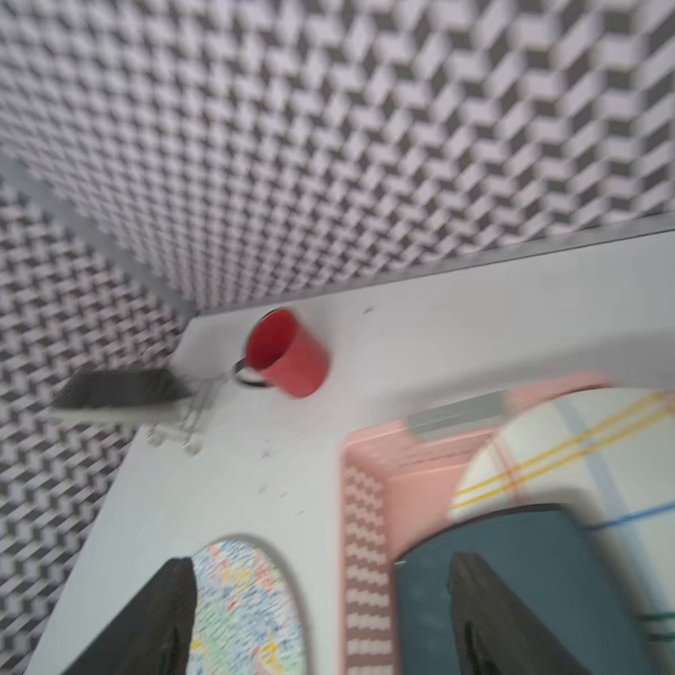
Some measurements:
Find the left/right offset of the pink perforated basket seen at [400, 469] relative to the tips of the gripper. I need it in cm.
Right: 10.1cm.
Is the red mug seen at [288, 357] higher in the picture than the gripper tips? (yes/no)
Yes.
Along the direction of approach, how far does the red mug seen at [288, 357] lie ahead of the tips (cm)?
34.2cm.
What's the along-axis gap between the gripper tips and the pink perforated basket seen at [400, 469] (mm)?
208mm.
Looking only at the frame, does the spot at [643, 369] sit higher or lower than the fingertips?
Higher.
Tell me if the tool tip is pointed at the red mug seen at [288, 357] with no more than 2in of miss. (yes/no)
No.
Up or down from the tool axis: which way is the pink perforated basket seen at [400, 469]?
Down.
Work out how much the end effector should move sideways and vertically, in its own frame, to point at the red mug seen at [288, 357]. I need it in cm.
Left: 0.5cm, down: 12.4cm.
